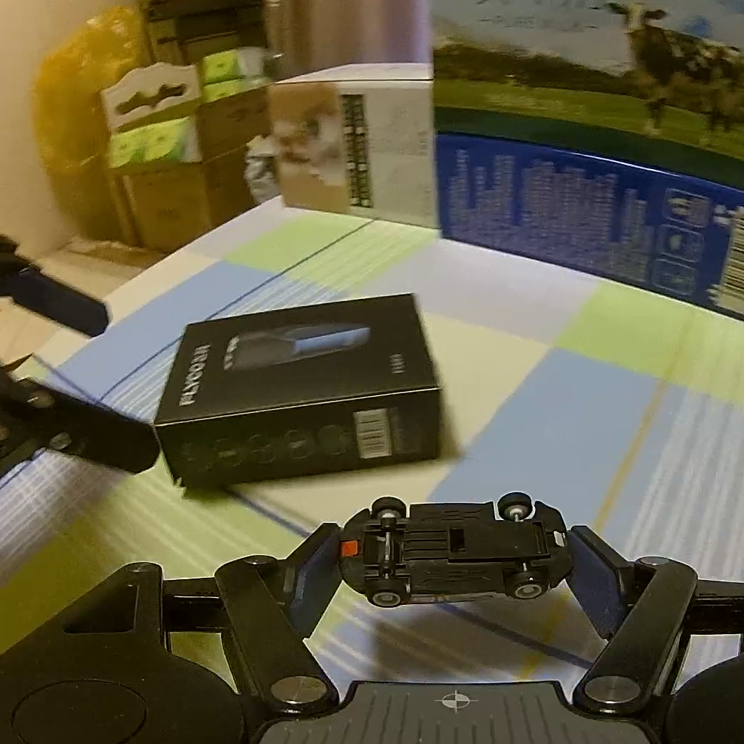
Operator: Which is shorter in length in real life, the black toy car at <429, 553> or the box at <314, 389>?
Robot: black toy car
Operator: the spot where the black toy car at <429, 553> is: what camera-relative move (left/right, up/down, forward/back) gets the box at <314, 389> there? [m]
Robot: 0.051 right, 0.045 down and 0.084 back
